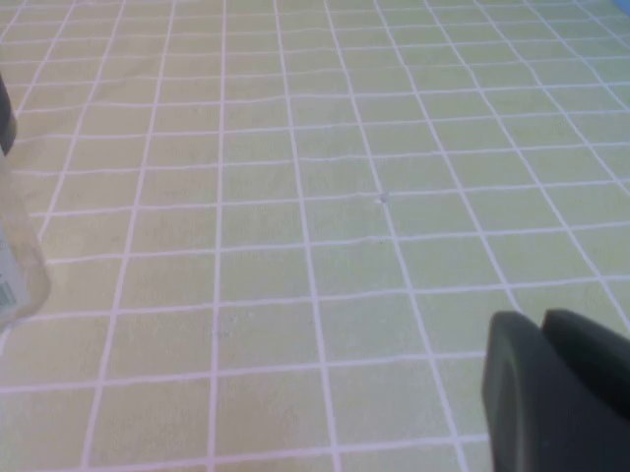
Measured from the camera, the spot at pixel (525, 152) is 40.3 centimeters away.
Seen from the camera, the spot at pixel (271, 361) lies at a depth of 28.0 centimeters.
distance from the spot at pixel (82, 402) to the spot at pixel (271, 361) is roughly 8.4 centimeters
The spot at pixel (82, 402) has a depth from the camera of 26.4 centimeters.
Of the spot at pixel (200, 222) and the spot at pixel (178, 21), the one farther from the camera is the spot at pixel (178, 21).
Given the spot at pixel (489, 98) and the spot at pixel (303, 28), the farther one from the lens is the spot at pixel (303, 28).
